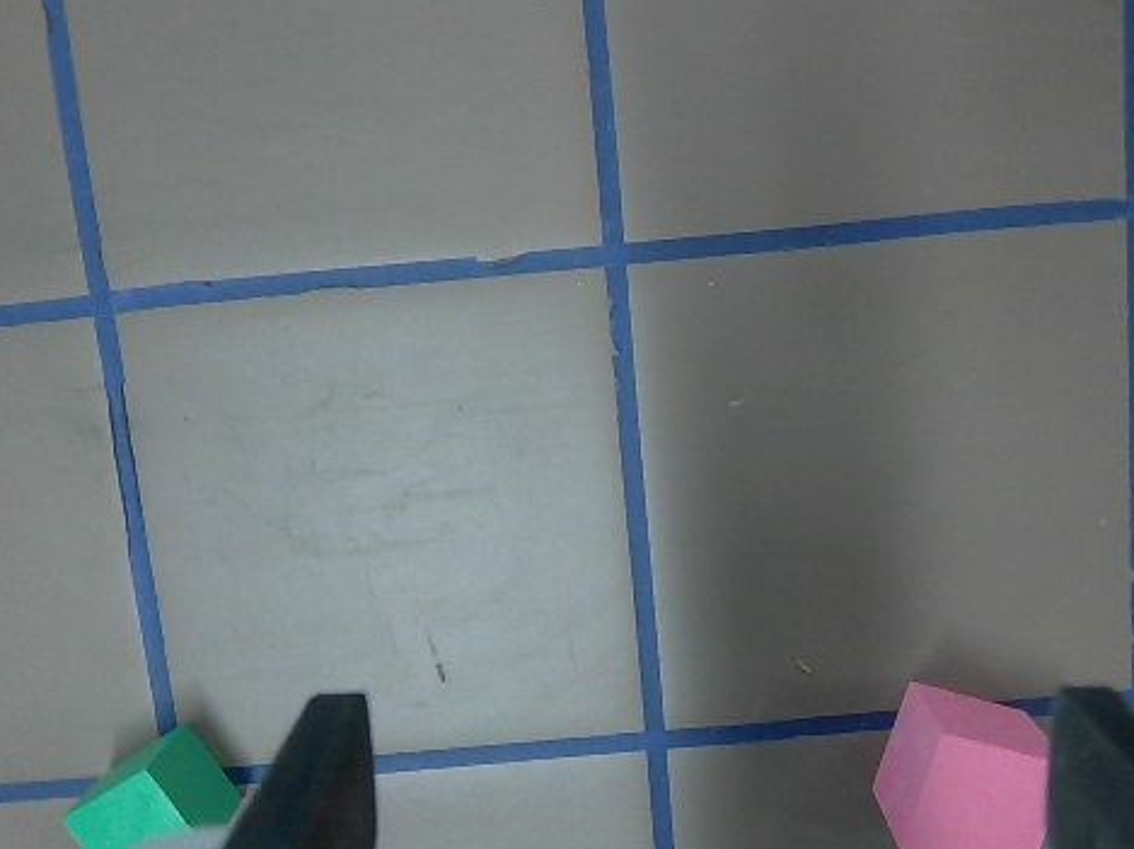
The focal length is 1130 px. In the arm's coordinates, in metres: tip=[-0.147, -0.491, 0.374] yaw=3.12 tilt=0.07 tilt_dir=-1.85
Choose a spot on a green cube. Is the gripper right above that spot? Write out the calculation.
Green cube: pixel (170, 789)
Spot straight below the gripper: (659, 405)
Offset right in the picture ~ -0.226 m
Offset up in the picture ~ -0.170 m
Picture right, in the arm's axes = (cos(yaw), sin(yaw)) = (cos(3.12), sin(3.12)) = (-1.000, 0.022)
Picture up, in the arm's axes = (-sin(yaw), cos(yaw)) = (-0.022, -1.000)
Move = offset right * picture right + offset up * picture up = -0.226 * (-1.000, 0.022) + (-0.170) * (-0.022, -1.000) = (0.230, 0.165) m
New position = tip + move = (-0.147, -0.491) + (0.230, 0.165) = (0.083, -0.326) m
Length of the move = sqrt(0.230**2 + 0.165**2) = 0.283 m
Lined up (within 0.02 m)? 0.283 >= 0.02, so no
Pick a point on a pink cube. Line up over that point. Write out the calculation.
Pink cube: pixel (965, 760)
Spot straight below the gripper: (659, 405)
Offset right in the picture ~ 0.130 m
Offset up in the picture ~ -0.150 m
Picture right, in the arm's axes = (cos(yaw), sin(yaw)) = (cos(3.12), sin(3.12)) = (-1.000, 0.022)
Picture up, in the arm's axes = (-sin(yaw), cos(yaw)) = (-0.022, -1.000)
Move = offset right * picture right + offset up * picture up = 0.130 * (-1.000, 0.022) + (-0.150) * (-0.022, -1.000) = (-0.127, 0.153) m
New position = tip + move = (-0.147, -0.491) + (-0.127, 0.153) = (-0.274, -0.338) m
Length of the move = sqrt((-0.127)**2 + 0.153**2) = 0.199 m
Lined up already (within 0.02 m)? 0.199 >= 0.02, so no
